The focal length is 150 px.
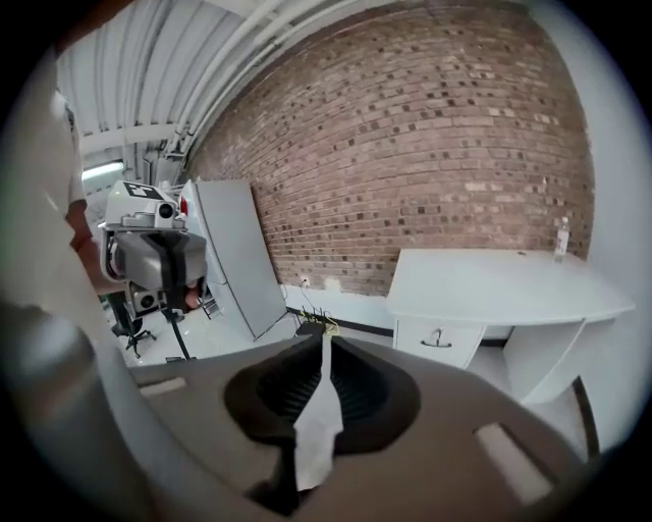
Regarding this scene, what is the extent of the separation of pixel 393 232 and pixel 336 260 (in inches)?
19.36

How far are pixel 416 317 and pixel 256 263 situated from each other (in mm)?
1370

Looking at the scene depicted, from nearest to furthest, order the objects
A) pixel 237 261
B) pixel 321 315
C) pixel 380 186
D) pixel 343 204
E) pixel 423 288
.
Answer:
pixel 423 288
pixel 380 186
pixel 343 204
pixel 237 261
pixel 321 315

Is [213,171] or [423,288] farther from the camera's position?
[213,171]

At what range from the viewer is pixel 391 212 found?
88.6 centimetres

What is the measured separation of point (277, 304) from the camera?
1.626 metres

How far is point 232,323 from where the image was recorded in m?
1.429

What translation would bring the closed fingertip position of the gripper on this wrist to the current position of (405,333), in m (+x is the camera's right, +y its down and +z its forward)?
(0.314, 0.233, 0.413)

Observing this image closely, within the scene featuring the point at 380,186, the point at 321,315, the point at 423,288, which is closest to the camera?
the point at 423,288

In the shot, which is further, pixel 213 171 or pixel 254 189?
pixel 213 171

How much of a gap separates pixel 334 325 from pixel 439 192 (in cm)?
135.9

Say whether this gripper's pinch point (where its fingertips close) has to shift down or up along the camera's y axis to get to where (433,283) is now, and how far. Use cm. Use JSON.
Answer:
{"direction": "down", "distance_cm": 4.2}

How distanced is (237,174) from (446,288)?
78.24 inches

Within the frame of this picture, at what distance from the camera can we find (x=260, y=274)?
56.51 inches

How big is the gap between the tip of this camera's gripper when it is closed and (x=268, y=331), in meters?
1.667

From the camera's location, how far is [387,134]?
2.332 ft

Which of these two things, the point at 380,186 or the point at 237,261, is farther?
the point at 237,261

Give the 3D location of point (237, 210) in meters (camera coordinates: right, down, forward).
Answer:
(-0.780, -0.433, 1.213)

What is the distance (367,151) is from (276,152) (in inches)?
30.10

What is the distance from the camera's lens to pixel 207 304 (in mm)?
1890

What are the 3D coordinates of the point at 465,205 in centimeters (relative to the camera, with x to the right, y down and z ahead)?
(76.7, -30.0, 65.2)

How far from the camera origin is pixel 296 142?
3.238 ft

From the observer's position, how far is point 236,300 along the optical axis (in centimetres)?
121.6

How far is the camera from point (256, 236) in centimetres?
139.4

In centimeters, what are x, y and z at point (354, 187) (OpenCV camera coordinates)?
(18.0, -47.3, 93.8)

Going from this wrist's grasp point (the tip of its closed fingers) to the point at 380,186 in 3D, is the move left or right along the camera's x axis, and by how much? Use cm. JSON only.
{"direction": "right", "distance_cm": 33.8}

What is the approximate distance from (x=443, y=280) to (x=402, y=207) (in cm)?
51.0
